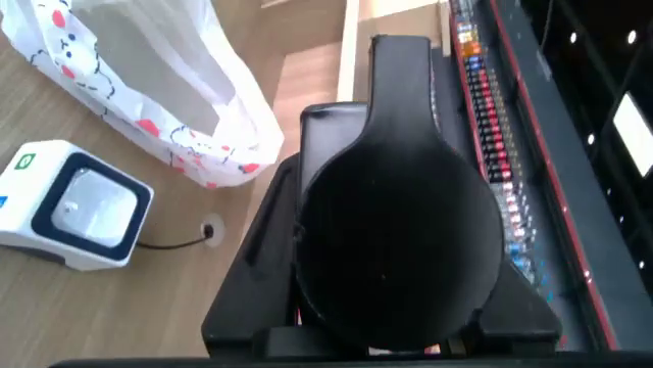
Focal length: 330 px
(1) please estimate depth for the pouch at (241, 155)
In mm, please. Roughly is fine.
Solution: That's 420 millimetres.
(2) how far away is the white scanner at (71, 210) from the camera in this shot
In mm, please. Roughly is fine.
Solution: Around 291 millimetres.
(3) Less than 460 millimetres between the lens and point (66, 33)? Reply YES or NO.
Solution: YES
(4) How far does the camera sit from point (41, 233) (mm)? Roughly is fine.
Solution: I'd say 268 millimetres.
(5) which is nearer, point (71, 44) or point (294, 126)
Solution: Point (71, 44), by the look of it.
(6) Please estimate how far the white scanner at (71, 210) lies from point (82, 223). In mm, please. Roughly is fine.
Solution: About 14 millimetres, straight-line.
